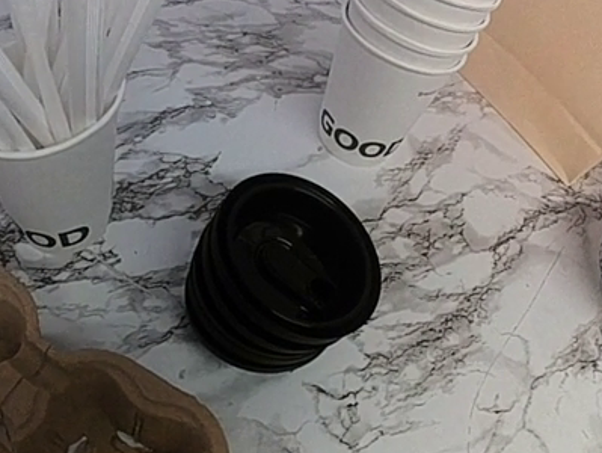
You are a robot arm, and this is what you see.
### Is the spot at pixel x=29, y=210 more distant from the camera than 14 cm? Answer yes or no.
Yes

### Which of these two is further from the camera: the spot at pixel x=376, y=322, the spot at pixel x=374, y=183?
spot at pixel x=374, y=183

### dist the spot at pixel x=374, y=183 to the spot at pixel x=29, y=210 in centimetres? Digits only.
24.3

